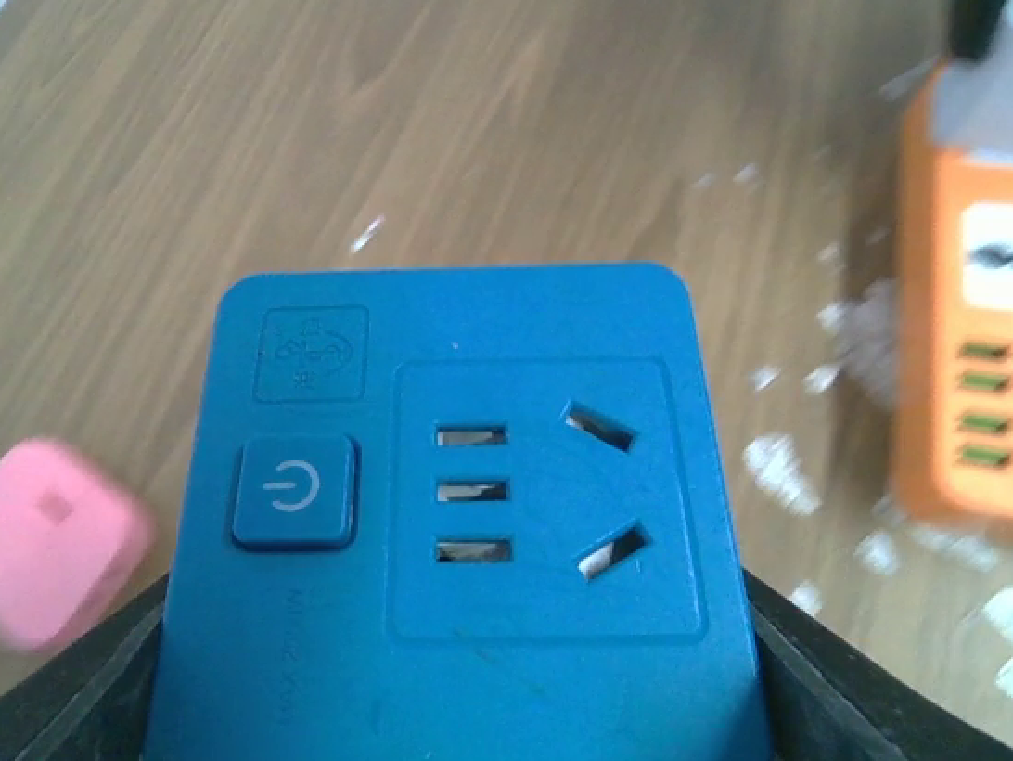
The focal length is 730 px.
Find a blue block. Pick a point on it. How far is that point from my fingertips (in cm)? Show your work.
Where the fingertips would meet: pixel (461, 610), depth ≈ 9.5 cm
Blue block: pixel (498, 600), depth ≈ 7.2 cm
Forward = object depth − fingertip depth = 7.2 − 9.5 = -2.3 cm
Right of the fingertips ≈ 0.3 cm
Down from the fingertips ≈ -0.9 cm
Total distance = √(forward² + right² + down²) = √((-2.3)² + 0.3² + (-0.9)²) = 2.5 cm
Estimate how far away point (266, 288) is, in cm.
9.1
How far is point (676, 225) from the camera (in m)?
0.273
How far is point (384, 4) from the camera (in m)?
0.342
